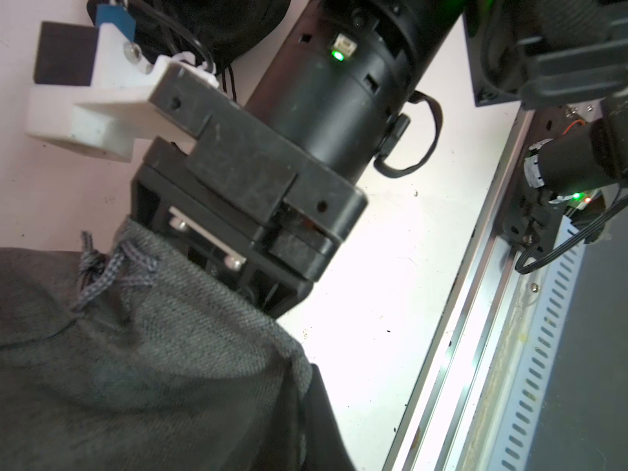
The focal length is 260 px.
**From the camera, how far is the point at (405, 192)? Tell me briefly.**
It's roughly 0.286 metres from the lens.

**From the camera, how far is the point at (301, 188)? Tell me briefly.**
It's roughly 0.072 metres from the lens.

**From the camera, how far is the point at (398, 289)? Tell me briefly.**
It's roughly 0.268 metres from the lens.

